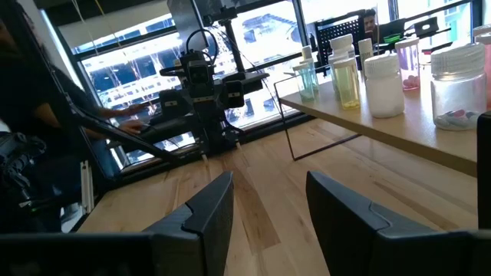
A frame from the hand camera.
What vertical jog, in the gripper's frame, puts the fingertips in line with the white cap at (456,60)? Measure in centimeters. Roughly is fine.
5 cm up
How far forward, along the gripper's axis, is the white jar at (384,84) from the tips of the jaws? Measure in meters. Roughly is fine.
0.16 m
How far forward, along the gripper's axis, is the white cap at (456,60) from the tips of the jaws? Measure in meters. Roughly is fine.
0.10 m
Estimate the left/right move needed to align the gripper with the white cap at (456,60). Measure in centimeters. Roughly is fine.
14 cm to the right
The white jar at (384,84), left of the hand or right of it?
Right
